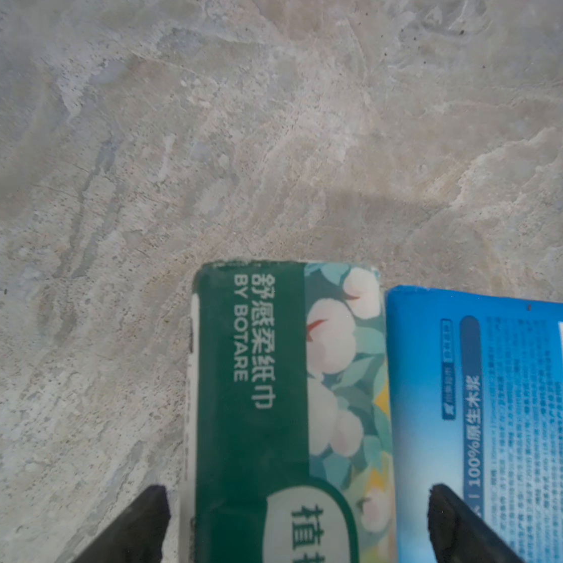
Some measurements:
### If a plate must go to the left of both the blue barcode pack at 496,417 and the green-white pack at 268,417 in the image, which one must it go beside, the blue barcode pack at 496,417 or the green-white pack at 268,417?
the green-white pack

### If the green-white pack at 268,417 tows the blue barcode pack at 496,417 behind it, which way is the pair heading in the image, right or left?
left

